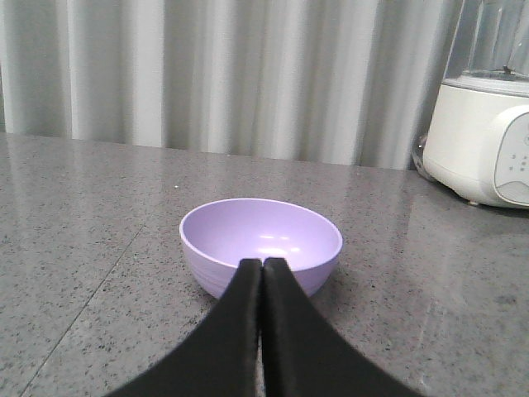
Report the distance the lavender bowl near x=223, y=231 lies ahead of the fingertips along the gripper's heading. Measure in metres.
0.240 metres
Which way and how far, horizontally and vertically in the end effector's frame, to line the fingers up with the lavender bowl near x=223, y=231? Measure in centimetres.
3.6 centimetres to the left, then 10.7 centimetres down
